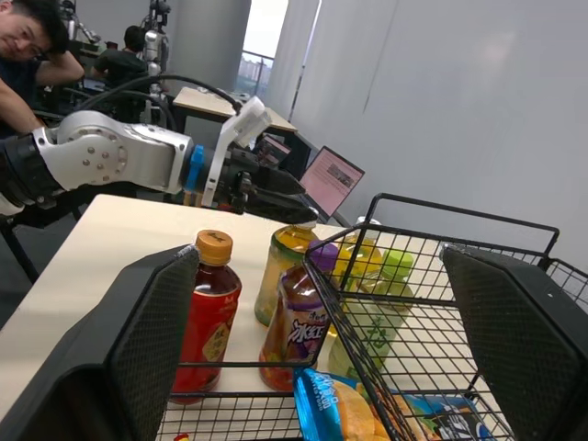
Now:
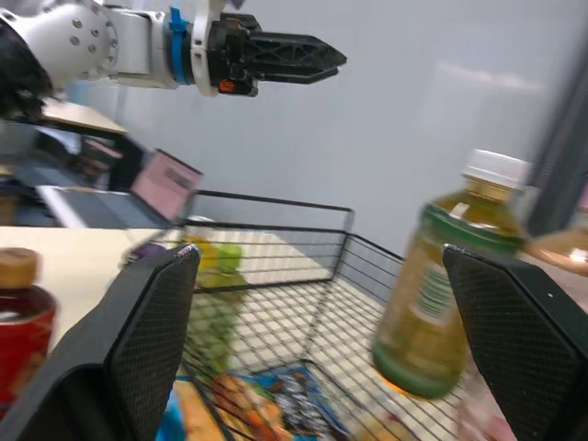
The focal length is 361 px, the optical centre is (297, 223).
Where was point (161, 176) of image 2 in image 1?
[325, 173]
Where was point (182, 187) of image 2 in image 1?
[344, 185]
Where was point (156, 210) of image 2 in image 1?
[317, 205]
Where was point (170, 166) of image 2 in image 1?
[334, 163]
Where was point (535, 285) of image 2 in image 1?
on the gripper
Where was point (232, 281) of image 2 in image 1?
[399, 290]
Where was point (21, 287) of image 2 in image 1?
[218, 265]
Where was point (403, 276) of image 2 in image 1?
out of view
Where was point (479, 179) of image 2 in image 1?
out of view
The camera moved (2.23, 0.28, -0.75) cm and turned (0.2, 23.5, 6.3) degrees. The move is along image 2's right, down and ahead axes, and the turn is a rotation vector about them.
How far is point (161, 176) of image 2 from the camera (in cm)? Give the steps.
Match in image 1: (325, 173)
Lens distortion: small
Corrected for the turn = (325, 173) rotated by (-0.2, -23.5, -6.3) degrees = (166, 177)
Shift in x = 166 - 161 = 5 px, too small to triangulate
Estimated depth ≈ 111.0 cm
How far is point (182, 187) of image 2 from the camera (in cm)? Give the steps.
Match in image 1: (344, 185)
Lens distortion: small
Corrected for the turn = (344, 185) rotated by (-0.2, -23.5, -6.3) degrees = (189, 188)
Shift in x = 189 - 182 = 7 px, too small to triangulate
Estimated depth ≈ 105.3 cm
